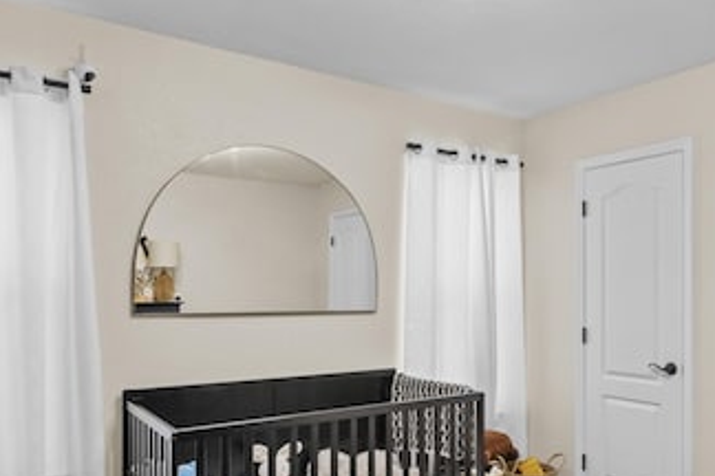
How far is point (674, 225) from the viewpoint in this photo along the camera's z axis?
11.0 feet

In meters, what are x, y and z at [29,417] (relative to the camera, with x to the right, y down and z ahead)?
(-1.22, 0.68, 2.58)

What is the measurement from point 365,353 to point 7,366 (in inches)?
65.6

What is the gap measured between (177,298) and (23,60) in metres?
1.09

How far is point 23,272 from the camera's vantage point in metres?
2.64

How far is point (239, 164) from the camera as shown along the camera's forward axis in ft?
10.8

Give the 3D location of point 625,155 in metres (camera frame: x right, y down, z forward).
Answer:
(1.48, -0.45, 3.61)

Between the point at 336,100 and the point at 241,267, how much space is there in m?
1.02

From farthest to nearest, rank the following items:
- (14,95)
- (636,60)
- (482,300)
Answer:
(482,300) > (636,60) > (14,95)

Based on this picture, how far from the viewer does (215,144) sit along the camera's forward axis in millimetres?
3215

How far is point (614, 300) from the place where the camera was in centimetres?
362

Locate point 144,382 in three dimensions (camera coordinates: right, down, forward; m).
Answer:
(-0.91, 0.63, 2.93)

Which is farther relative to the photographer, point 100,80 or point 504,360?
point 504,360

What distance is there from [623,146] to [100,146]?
2.62m

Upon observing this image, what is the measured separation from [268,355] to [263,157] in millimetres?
963

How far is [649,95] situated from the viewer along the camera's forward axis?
3525 mm

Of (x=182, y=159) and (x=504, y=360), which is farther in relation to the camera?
(x=504, y=360)

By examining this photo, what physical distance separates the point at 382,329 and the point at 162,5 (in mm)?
1854

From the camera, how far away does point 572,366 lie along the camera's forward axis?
3.83 meters

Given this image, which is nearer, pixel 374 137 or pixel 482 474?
pixel 482 474

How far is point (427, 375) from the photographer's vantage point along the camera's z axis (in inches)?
146

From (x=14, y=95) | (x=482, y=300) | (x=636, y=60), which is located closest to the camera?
(x=14, y=95)

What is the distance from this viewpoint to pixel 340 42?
3.13 m
